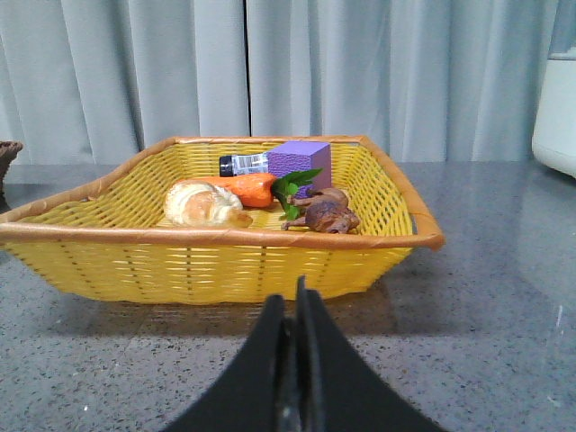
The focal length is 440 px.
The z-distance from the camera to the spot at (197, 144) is 61.9 cm.
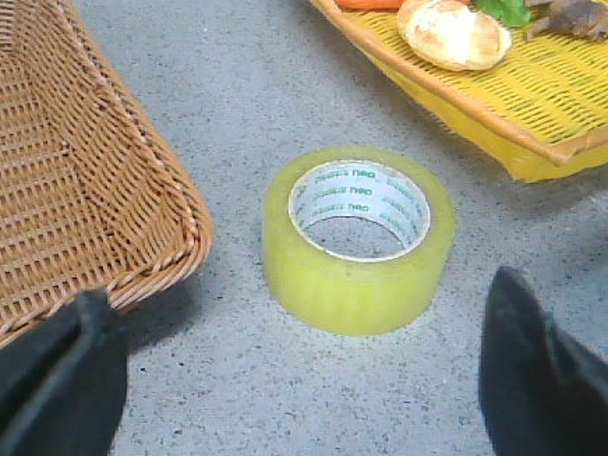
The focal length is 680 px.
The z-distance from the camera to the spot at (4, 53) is 52.8 cm.
